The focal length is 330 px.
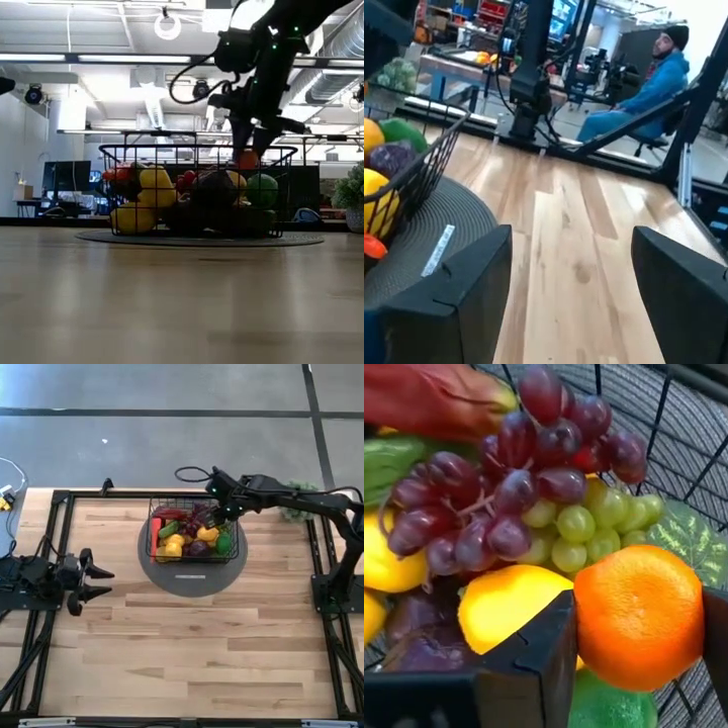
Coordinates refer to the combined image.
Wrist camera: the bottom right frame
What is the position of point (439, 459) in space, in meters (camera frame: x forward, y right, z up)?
(0.150, -0.044, 0.037)

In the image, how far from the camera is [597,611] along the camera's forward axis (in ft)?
0.299

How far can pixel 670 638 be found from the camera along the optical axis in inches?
3.33

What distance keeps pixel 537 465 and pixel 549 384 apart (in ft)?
0.105

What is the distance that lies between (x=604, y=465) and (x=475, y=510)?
6.1 centimetres

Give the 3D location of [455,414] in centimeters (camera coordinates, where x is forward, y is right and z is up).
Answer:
(17.5, -4.4, 6.7)

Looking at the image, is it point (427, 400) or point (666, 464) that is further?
point (666, 464)

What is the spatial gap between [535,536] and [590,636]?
73 mm

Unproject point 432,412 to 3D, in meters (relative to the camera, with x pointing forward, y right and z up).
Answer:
(0.173, -0.055, 0.066)

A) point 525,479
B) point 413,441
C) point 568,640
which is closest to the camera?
point 568,640

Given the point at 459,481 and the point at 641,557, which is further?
the point at 459,481

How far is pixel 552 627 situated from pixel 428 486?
0.362ft

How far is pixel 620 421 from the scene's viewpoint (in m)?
0.233

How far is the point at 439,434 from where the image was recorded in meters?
0.181

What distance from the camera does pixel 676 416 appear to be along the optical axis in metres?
0.222

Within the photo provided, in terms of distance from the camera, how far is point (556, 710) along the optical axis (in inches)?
2.87

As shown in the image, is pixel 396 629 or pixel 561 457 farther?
pixel 396 629

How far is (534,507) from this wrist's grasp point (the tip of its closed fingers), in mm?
62

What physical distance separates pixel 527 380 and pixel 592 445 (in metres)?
0.036

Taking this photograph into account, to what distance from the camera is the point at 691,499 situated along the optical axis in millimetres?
218

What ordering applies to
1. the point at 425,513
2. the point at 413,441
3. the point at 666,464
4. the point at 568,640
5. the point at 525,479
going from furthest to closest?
the point at 666,464, the point at 413,441, the point at 425,513, the point at 525,479, the point at 568,640

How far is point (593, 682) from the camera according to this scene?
0.146 metres

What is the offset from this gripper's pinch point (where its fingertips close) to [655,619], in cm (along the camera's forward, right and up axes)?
(-1.9, 0.0, -0.1)

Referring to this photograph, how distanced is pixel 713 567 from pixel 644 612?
0.333 feet

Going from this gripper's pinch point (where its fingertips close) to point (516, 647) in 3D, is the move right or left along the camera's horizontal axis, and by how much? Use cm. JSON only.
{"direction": "left", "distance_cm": 3.5}

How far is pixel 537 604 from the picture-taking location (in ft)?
0.471

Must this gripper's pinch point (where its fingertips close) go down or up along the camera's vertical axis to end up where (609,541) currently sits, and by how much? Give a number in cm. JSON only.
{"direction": "up", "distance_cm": 2.1}
